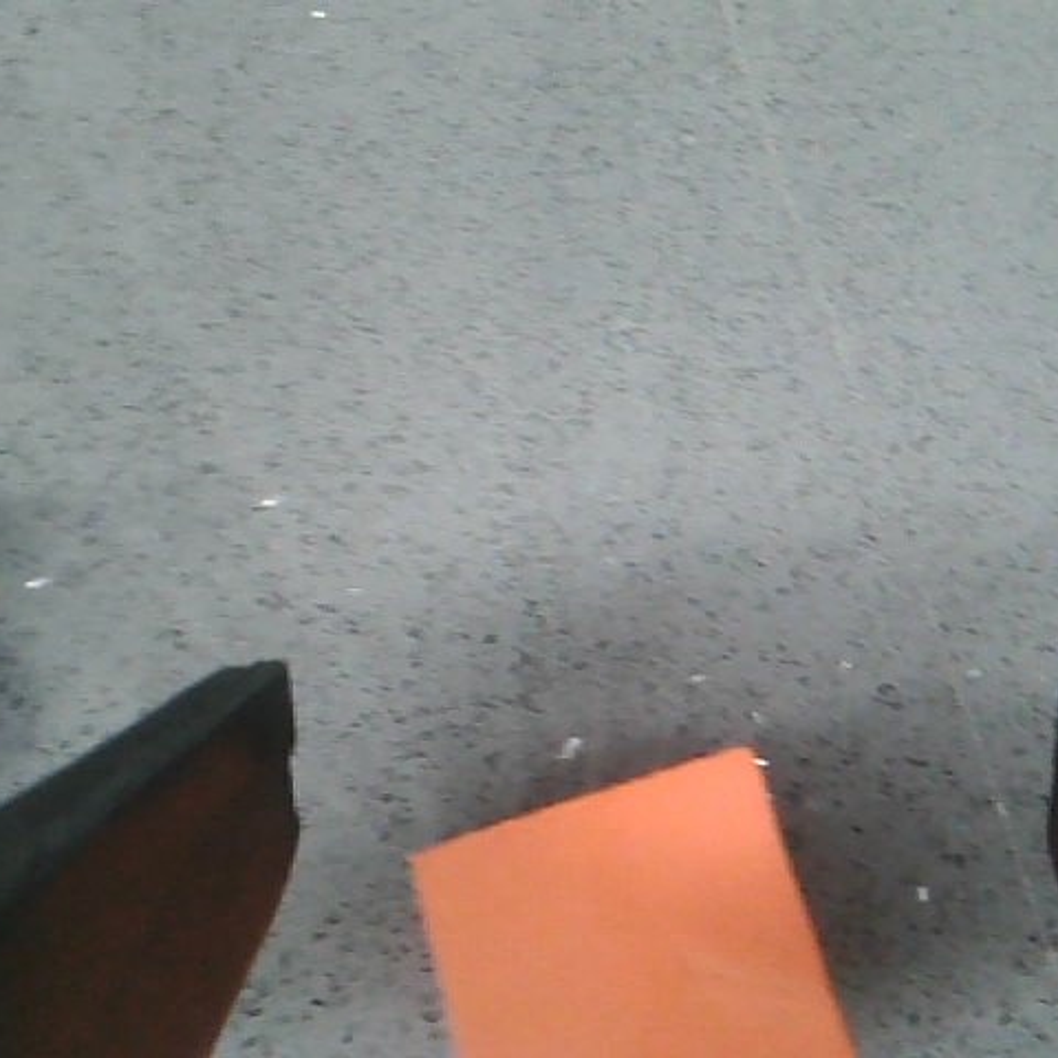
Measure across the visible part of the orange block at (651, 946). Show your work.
True span ≈ 5.6 cm
Edges: (450, 1010), (801, 899)
Span in pixels = √((801 − 450)² + (1010 − 899)²) = 368 px
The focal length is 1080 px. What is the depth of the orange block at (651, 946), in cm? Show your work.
Distance = focal length × true span / span in pixels = 1080 × 5.6 / 368 = 16.4 cm
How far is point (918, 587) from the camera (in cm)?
27.4
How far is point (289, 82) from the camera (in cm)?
32.7
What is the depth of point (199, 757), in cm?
8.5
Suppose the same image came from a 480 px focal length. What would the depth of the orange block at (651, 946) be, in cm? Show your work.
Distance = focal length × true span / span in pixels = 480 × 5.6 / 368 = 7.3 cm
